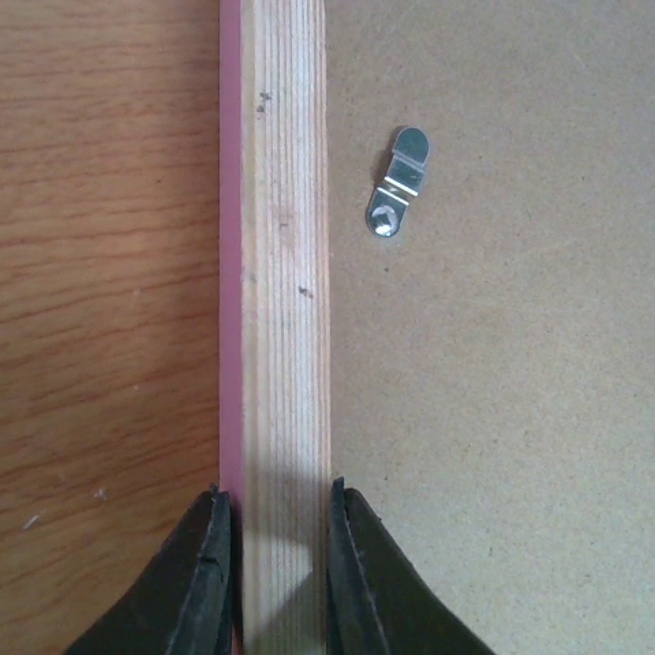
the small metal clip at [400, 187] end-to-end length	2.4 centimeters
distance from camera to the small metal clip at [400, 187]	10.7 centimeters
